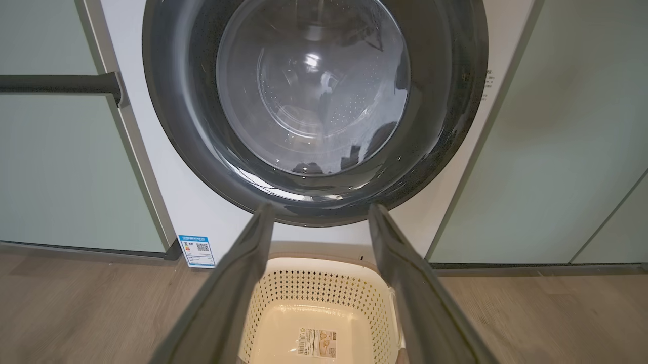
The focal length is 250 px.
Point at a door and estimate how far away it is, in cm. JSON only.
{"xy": [177, 126], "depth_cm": 38.8}
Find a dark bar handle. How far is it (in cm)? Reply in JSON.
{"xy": [56, 84], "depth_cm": 37.8}
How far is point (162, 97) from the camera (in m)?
0.354
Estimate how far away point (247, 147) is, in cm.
45.3
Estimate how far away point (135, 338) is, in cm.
52.9
